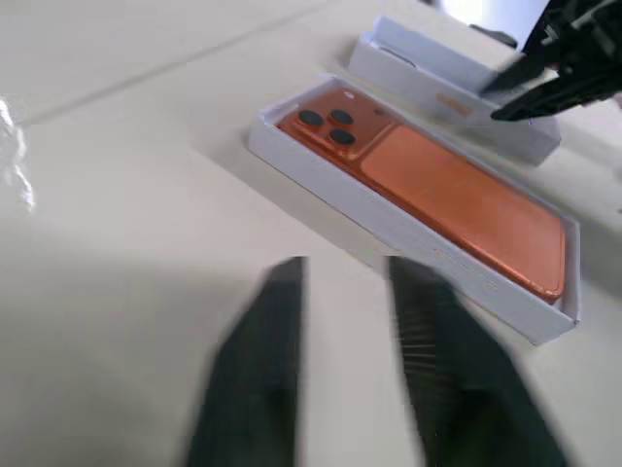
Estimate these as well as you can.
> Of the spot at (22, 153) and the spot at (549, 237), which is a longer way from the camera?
The spot at (549, 237).
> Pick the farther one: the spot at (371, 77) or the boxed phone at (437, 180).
The spot at (371, 77).
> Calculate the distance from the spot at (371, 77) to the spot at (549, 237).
Approximately 19.1 cm.
